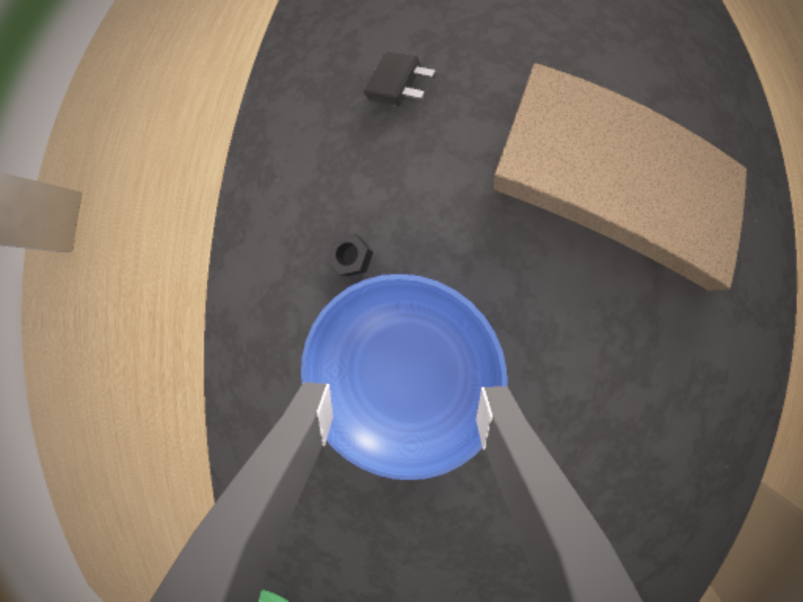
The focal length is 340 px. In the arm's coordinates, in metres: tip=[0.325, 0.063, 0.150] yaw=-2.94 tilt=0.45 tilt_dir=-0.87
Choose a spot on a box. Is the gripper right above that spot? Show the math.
Box: pixel (626, 176)
Spot straight below the gripper: (438, 363)
Gap right in the picture ≈ 0.121 m
Gap up in the picture ≈ 0.117 m
Picture right, in the arm's axes = (cos(yaw), sin(yaw)) = (cos(-2.94), sin(-2.94)) = (-0.980, -0.200)
Picture up, in the arm's axes = (-sin(yaw), cos(yaw)) = (0.200, -0.980)
Move = gap right × picture right + gap up × picture up = 0.121 × (-0.980, -0.200) + 0.117 × (0.200, -0.980) = (-0.095, -0.139) m
New position = tip + move = (0.325, 0.063) + (-0.095, -0.139) = (0.230, -0.076) m
Distance to move = √((-0.095)² + (-0.139)²) = 0.168 m
Lined up (within 0.02 m)? 0.168 ≥ 0.02, so no
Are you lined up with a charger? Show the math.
Charger: pixel (396, 79)
Spot straight below the gripper: (438, 363)
Gap right in the picture ≈ -0.030 m
Gap up in the picture ≈ 0.204 m
Picture right, in the arm's axes = (cos(yaw), sin(yaw)) = (cos(-2.94), sin(-2.94)) = (-0.980, -0.200)
Picture up, in the arm's axes = (-sin(yaw), cos(yaw)) = (0.200, -0.980)
Move = gap right × picture right + gap up × picture up = -0.030 × (-0.980, -0.200) + 0.204 × (0.200, -0.980) = (0.070, -0.194) m
New position = tip + move = (0.325, 0.063) + (0.070, -0.194) = (0.395, -0.131) m
Distance to move = √(0.070² + (-0.194)²) = 0.206 m
Lined up (within 0.02 m)? 0.206 ≥ 0.02, so no
